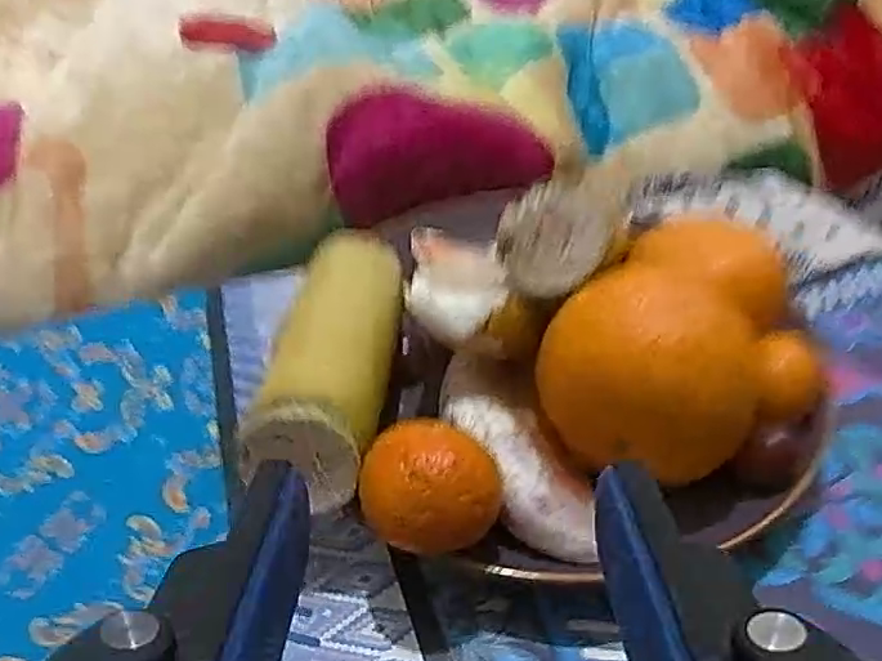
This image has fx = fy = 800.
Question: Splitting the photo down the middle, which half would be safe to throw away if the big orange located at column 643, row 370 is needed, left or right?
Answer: left

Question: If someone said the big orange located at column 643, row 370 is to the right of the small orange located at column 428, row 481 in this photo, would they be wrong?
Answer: no

